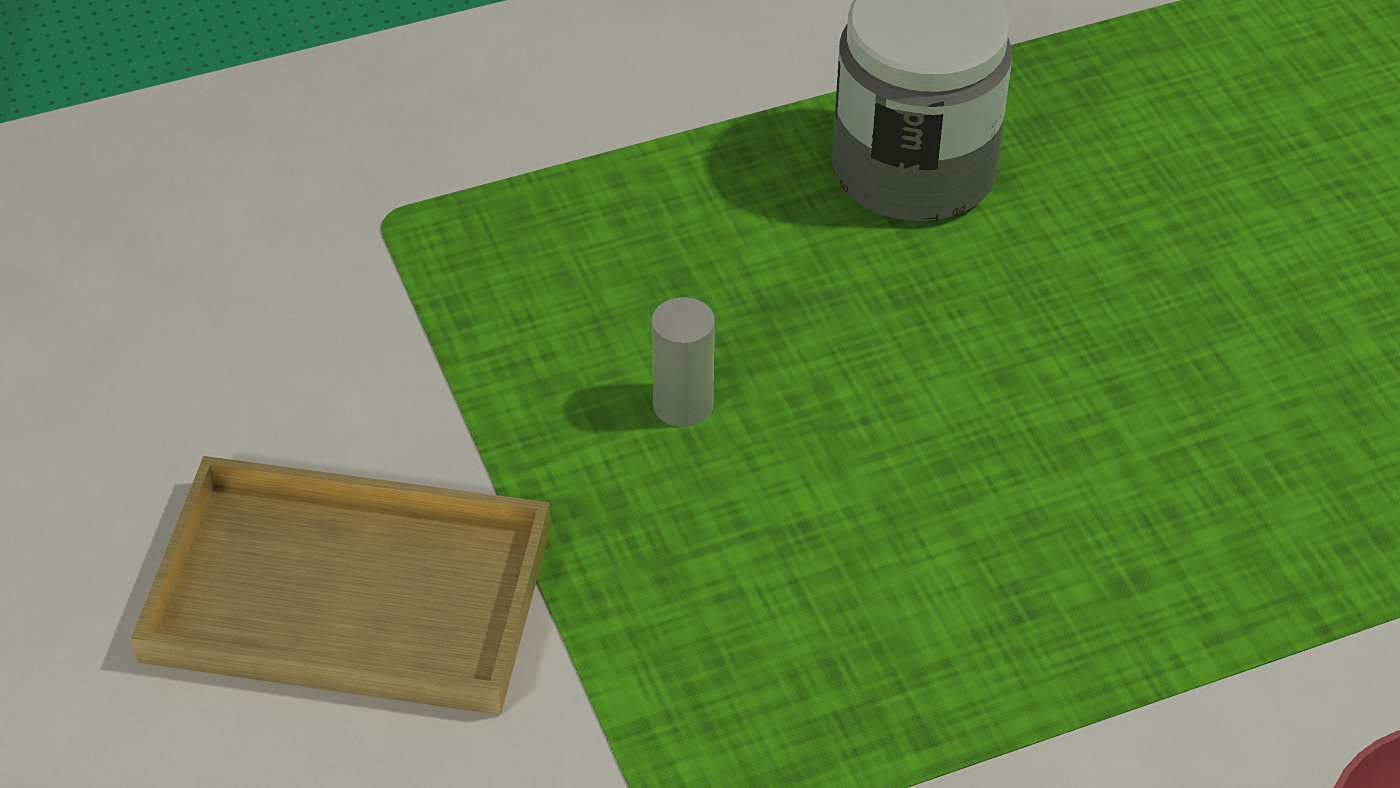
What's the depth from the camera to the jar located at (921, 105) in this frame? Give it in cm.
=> 121.0
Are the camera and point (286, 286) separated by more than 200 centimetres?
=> no
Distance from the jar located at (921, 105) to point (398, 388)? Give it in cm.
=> 29.0
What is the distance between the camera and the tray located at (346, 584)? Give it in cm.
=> 111.3
